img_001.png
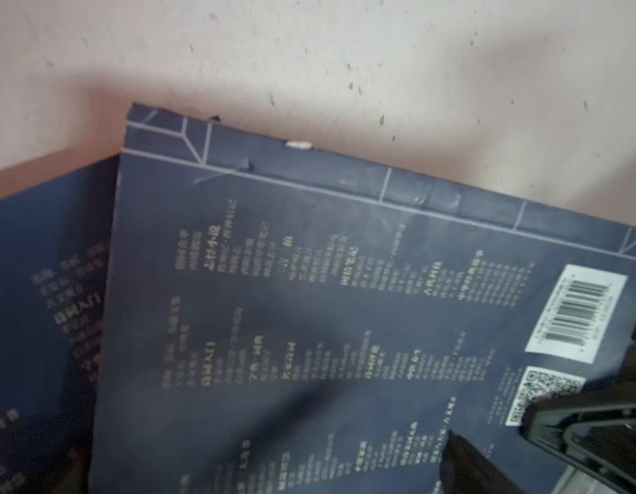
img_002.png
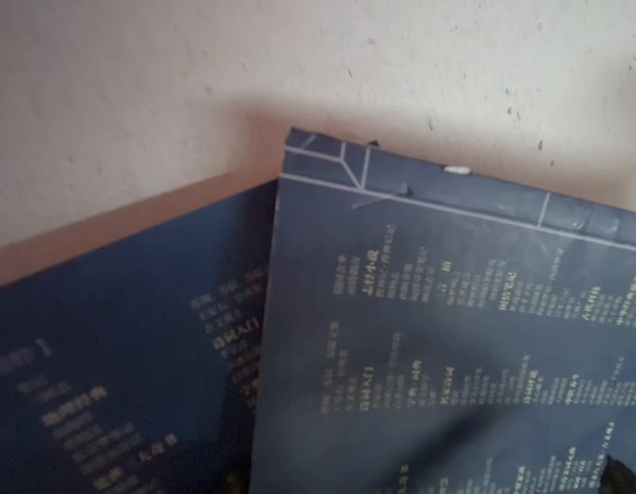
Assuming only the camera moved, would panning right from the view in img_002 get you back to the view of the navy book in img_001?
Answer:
Yes.
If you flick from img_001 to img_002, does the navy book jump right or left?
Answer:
Right.
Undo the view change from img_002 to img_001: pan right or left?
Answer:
Left.
